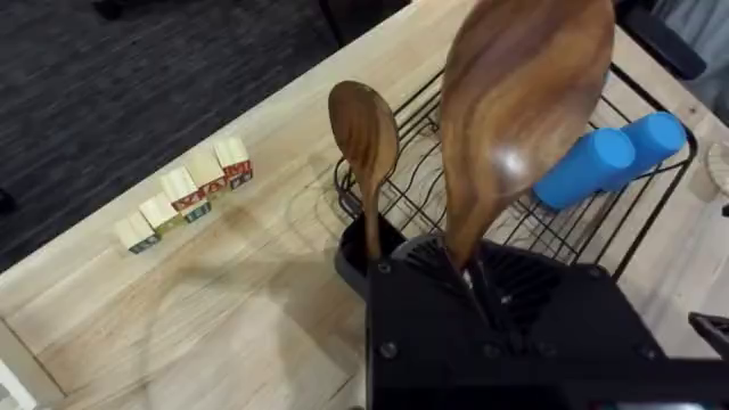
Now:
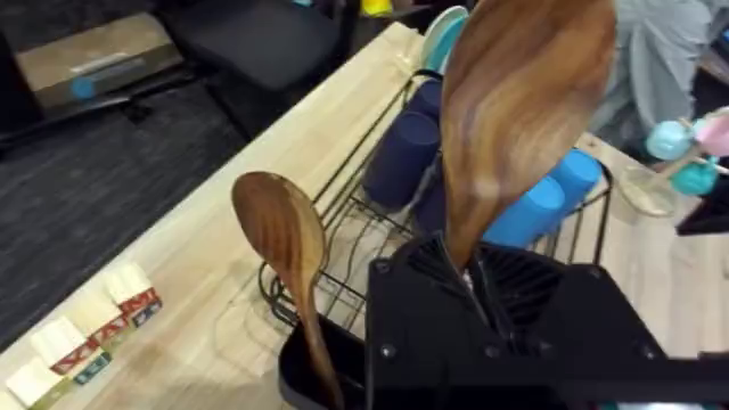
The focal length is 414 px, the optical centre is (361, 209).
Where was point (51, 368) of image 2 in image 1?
[172, 204]
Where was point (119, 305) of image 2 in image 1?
[223, 168]
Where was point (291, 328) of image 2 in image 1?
[351, 219]
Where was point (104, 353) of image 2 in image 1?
[207, 203]
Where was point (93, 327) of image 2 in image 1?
[204, 181]
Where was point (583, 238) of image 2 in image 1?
[644, 202]
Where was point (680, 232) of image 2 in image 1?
[724, 213]
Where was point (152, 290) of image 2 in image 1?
[248, 162]
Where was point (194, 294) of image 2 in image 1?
[278, 173]
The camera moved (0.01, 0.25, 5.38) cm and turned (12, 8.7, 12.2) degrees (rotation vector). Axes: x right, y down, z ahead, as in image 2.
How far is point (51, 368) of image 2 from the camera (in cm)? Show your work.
Match in image 1: (172, 204)
Lens distortion: small
Corrected for the turn = (172, 204) rotated by (-12, -8.7, -12.2) degrees = (96, 348)
Parallax in x = 96 − 51 = 45 px
Pixels from centre = 96 − 361 = -265 px
Depth = (focal length × move right − pixels from centre × move ahead) / parallax = (414 × 0.01 − (-265) × 5.38) / 45 = (4.14 − (-1425.7)) / 45 = 1429.84 / 45 = 31.8 cm
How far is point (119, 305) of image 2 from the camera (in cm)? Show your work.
Match in image 1: (223, 168)
Lens distortion: small
Corrected for the turn = (223, 168) rotated by (-12, -8.7, -12.2) degrees = (151, 294)
Parallax in x = 151 − 119 = 32 px
Pixels from centre = 151 − 361 = -210 px
Depth = (focal length × move right − pixels from centre × move ahead) / parallax = (414 × 0.01 − (-210) × 5.38) / 32 = (4.14 − (-1129.8)) / 32 = 1133.94 / 32 = 35.4 cm
